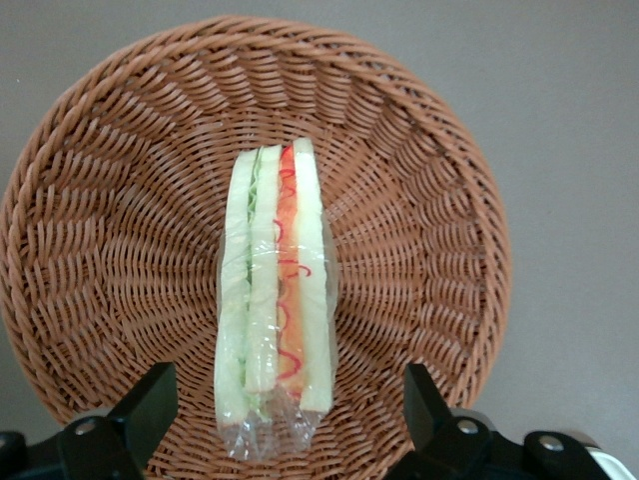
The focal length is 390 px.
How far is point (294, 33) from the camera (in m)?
0.199
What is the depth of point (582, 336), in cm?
29.1
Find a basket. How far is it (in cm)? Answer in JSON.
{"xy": [419, 201], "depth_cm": 25.2}
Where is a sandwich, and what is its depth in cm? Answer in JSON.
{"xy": [276, 299], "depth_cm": 16.9}
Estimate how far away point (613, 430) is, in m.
0.305
